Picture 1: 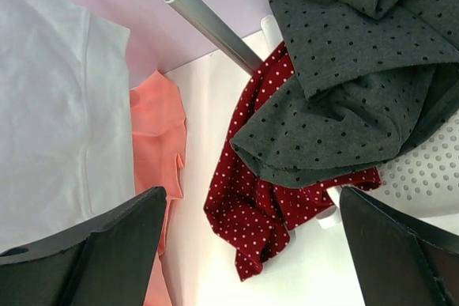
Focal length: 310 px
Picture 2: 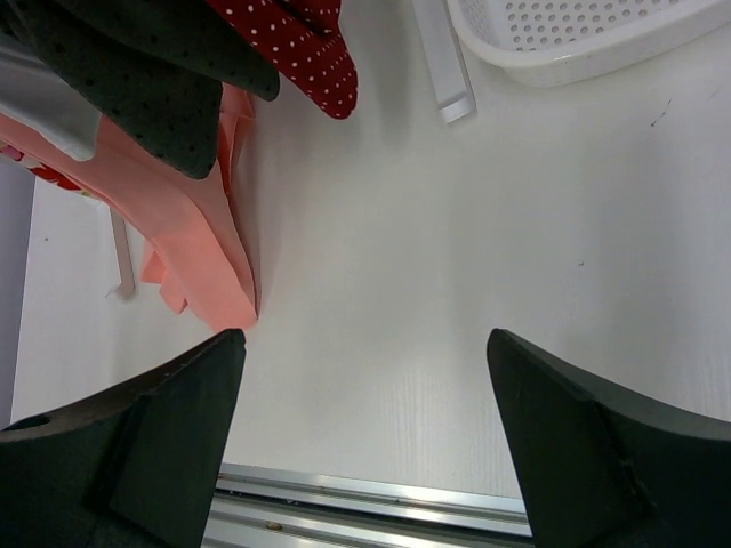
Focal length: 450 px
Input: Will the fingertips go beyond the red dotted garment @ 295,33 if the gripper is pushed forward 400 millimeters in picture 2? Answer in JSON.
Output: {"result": true}
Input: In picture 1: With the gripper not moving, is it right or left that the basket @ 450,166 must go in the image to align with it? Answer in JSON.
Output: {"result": "left"}
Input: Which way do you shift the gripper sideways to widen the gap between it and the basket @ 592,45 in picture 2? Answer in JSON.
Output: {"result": "left"}
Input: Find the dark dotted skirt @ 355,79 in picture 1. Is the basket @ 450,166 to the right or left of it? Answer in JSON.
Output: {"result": "right"}
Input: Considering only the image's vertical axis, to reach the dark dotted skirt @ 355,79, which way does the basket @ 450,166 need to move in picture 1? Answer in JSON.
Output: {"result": "up"}
